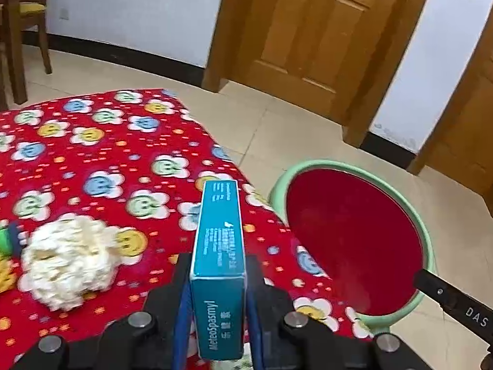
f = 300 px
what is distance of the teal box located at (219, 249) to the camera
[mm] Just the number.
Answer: 107
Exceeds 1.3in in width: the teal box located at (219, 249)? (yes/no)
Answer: No.
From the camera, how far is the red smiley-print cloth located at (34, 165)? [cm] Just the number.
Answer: 27.1
